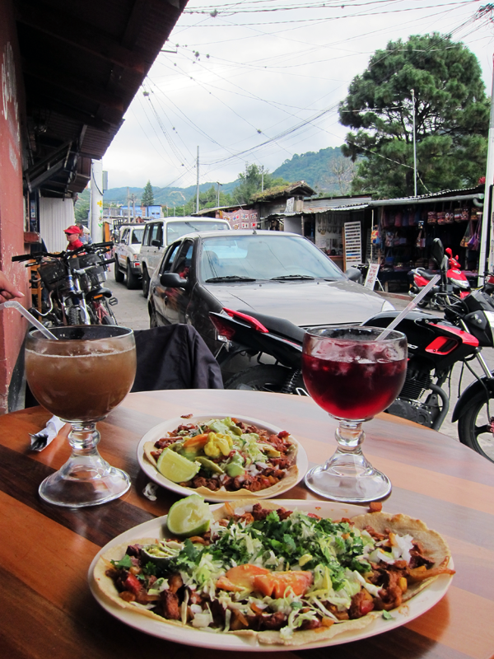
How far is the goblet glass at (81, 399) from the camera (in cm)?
95.2
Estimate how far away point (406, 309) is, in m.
1.092
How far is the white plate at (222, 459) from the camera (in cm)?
107.7
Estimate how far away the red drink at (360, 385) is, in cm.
98.6
